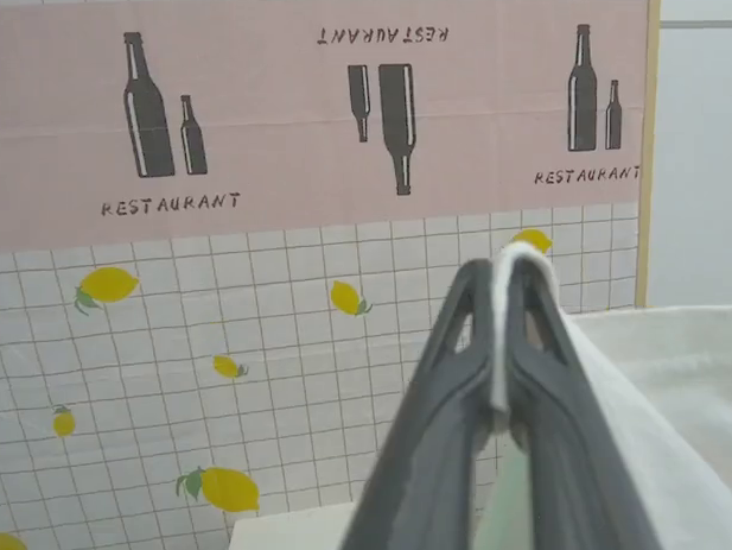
> Would you say the lemon-and-bottle patterned partition at (x=192, y=185) sits under 13 in away from the camera? (Y/N)
N.
> Would you say the point at (x=331, y=486) sits under 20 in away from the camera? (Y/N)
N.
> Would you say the point at (x=223, y=397) sits under 73 in away from the camera? (Y/N)
Y.
> Would you say the point at (x=107, y=20) sits under 50 in away from the camera? (Y/N)
Y.
